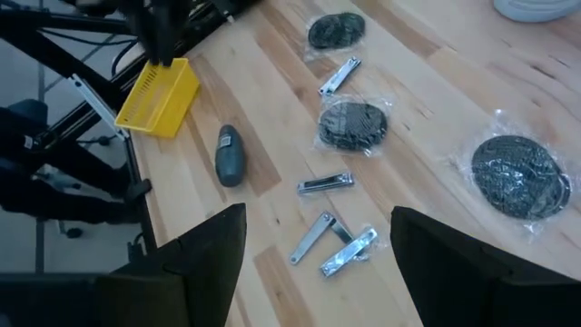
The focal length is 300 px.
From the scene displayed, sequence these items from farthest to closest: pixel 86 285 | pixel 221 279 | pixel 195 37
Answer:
pixel 195 37 > pixel 221 279 > pixel 86 285

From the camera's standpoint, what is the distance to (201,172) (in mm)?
494

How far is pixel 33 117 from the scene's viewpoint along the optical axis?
139.2 centimetres

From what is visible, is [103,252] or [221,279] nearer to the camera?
[221,279]

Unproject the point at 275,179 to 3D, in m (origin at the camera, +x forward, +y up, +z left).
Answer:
(0.433, -0.021, 0.023)

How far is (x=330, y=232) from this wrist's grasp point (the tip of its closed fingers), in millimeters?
275

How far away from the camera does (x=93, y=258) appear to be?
1.607m

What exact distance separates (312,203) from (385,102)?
0.579 ft

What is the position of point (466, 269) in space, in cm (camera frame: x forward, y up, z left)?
(6.5, -2.3, -3.9)

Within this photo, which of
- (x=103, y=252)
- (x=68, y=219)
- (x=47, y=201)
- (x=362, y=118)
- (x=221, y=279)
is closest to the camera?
(x=221, y=279)

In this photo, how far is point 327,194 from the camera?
394 mm

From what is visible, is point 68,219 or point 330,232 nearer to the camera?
point 330,232

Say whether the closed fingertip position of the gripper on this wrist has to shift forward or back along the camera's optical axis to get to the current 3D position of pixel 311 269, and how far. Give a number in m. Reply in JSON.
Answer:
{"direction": "forward", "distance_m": 0.255}

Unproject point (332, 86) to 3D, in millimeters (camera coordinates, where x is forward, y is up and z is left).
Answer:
(448, 119, -64)

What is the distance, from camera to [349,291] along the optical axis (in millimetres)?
339

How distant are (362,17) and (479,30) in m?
0.177

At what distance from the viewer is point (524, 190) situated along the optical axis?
1.012ft

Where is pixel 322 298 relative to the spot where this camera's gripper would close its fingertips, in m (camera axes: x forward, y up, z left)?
(0.237, -0.139, -0.027)

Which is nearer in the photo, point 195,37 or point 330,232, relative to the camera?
point 330,232

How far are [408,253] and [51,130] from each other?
2.781 feet

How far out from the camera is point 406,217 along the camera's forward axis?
92mm

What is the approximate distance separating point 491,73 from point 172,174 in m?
0.507

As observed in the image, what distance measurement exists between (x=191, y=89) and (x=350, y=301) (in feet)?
1.492

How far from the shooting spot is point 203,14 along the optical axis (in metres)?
0.640

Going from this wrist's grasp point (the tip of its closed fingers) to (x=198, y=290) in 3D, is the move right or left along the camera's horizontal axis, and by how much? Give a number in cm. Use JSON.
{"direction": "left", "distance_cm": 3.1}

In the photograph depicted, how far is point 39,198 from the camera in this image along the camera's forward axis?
1.241m

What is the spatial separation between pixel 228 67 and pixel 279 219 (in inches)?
12.91
